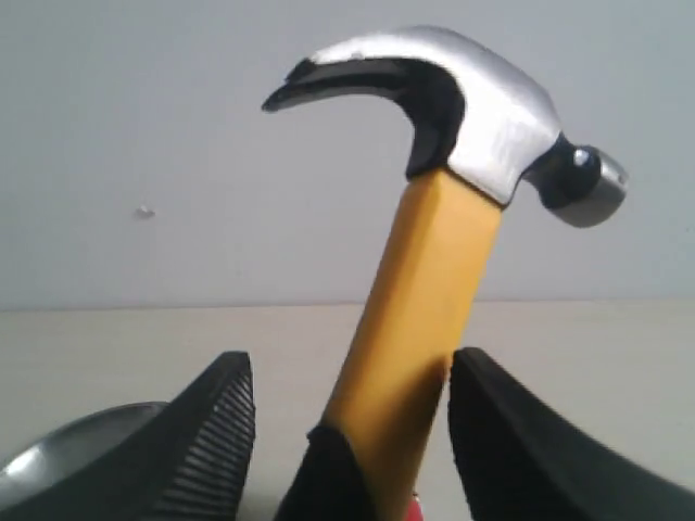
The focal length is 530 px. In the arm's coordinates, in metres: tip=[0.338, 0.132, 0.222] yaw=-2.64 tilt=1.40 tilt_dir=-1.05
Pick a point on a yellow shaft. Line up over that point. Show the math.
Yellow shaft: at (424, 282)
Spot straight below the gripper: (352, 389)
Offset right in the image ≈ 0.018 m
Offset up in the image ≈ 0.007 m
Image right, in the arm's axes = (cos(yaw), sin(yaw)) = (cos(-2.64), sin(-2.64)) = (-0.877, -0.481)
Image up, in the arm's axes = (-sin(yaw), cos(yaw)) = (0.481, -0.877)
Move = offset right × image right + offset up × image up = 0.018 × (-0.877, -0.481) + 0.007 × (0.481, -0.877) = (-0.012, -0.015) m
Target = tip + move = (0.338, 0.132) + (-0.012, -0.015) = (0.326, 0.117) m
Length of the move = √((-0.012)² + (-0.015)²) = 0.019 m
Lined up before the move (within 0.02 m)? 0.019 < 0.02, so yes
